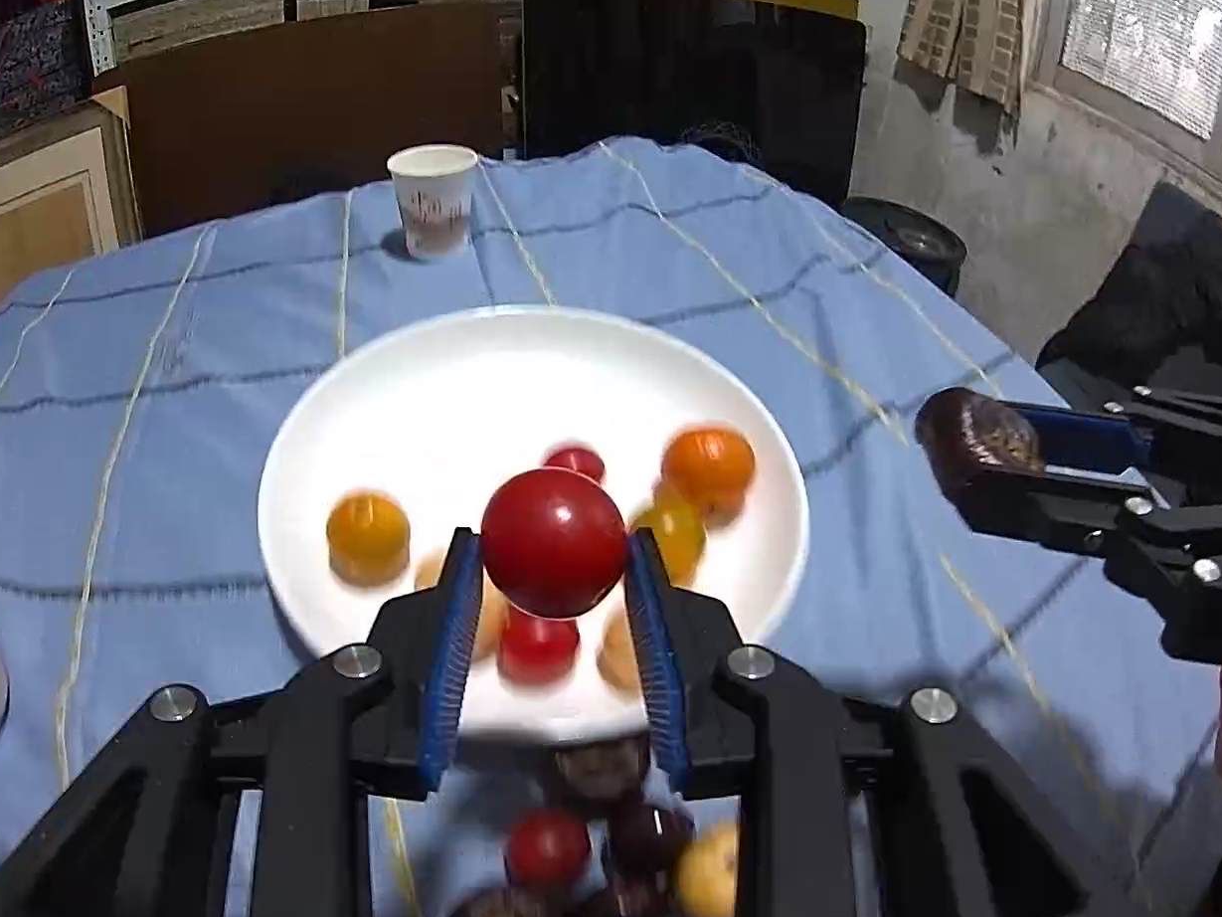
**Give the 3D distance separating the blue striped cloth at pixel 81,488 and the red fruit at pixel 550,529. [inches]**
13.2 inches

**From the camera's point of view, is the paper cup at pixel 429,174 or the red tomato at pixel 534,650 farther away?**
The paper cup

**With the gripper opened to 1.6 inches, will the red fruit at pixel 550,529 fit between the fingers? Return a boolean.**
True

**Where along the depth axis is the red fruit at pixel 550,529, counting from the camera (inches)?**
4.3 inches

